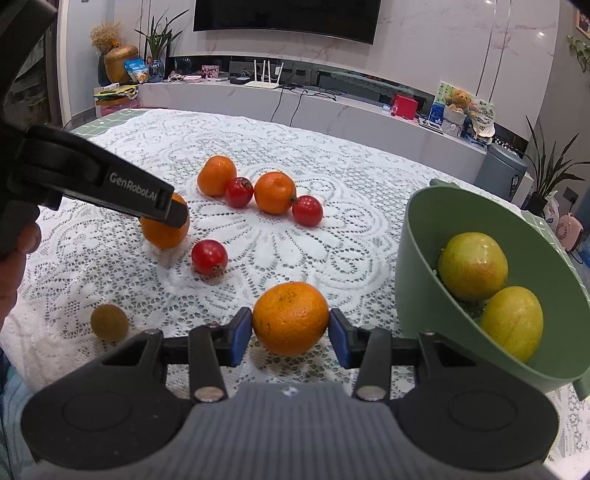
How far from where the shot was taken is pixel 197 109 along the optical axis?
161.3 cm

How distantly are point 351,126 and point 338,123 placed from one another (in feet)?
0.238

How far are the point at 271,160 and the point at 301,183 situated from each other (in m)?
0.079

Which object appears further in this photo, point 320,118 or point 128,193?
point 320,118

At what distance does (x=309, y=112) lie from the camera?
4.703ft

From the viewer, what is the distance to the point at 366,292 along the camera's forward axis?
223 mm

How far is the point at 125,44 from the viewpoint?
5.076 feet

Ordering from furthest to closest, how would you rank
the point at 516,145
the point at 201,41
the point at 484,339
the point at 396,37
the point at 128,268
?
the point at 201,41 → the point at 516,145 → the point at 396,37 → the point at 128,268 → the point at 484,339

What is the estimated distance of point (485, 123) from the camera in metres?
1.237

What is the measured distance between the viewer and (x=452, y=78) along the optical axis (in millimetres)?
1222

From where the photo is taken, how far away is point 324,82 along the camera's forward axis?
1.553 m

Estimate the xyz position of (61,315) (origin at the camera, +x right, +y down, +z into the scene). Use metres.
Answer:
(-0.181, 0.053, 0.158)

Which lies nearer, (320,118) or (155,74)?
(320,118)

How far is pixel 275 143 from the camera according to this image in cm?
45.2

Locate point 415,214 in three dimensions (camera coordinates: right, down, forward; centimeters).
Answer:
(9.5, -2.6, 19.5)

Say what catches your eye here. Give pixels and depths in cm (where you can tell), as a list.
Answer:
- brown kiwi [109, 322]: 14.6 cm
- lace-covered counter [110, 266]
- dimpled orange [290, 318]: 13.2 cm
- tilted green bowl [416, 266]: 14.0 cm

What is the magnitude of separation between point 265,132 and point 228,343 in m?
0.470

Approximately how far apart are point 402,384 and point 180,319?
0.161 meters
